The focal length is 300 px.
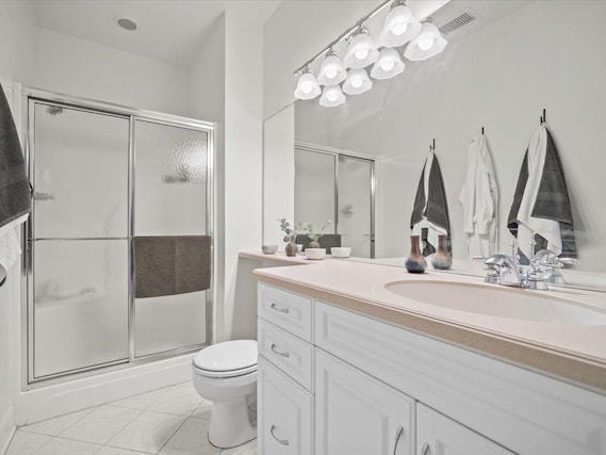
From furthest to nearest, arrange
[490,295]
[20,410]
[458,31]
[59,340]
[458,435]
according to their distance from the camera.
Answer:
1. [59,340]
2. [20,410]
3. [458,31]
4. [490,295]
5. [458,435]

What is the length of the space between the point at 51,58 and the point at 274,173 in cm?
199

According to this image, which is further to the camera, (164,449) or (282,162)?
(282,162)

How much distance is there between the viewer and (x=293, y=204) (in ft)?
7.14

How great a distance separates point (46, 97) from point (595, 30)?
97.6 inches

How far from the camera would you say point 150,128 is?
2.10 m

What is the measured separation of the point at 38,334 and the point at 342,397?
6.41ft

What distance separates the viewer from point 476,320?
618mm

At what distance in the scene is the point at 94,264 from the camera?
6.50 feet

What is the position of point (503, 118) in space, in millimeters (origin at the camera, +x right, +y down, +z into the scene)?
(708, -386, 1097)

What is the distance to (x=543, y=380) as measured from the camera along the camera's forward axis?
492 mm

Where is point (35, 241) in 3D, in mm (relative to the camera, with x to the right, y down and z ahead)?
(-1583, 81, 1708)

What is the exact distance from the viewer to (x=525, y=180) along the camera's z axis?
103 cm

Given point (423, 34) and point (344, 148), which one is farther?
point (344, 148)

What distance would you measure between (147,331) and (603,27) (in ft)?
9.10

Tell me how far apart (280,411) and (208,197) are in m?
1.60

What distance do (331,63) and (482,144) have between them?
3.25 ft

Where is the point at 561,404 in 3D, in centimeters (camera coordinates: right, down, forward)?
(39, 27, 47)

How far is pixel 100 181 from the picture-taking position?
6.68ft

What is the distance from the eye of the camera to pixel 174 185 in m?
2.20

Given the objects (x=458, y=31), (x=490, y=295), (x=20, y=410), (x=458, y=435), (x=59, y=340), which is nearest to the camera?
(x=458, y=435)

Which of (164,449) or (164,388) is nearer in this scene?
(164,449)

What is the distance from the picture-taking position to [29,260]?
5.40 feet
